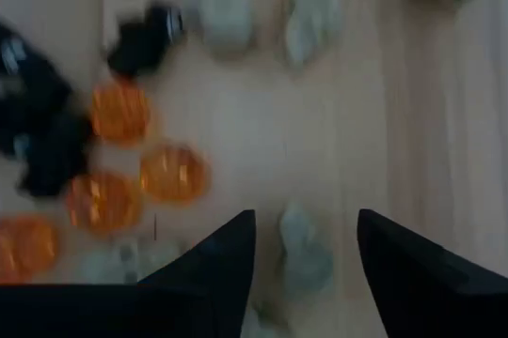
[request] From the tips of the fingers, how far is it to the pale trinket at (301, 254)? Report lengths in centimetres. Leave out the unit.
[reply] 1.8
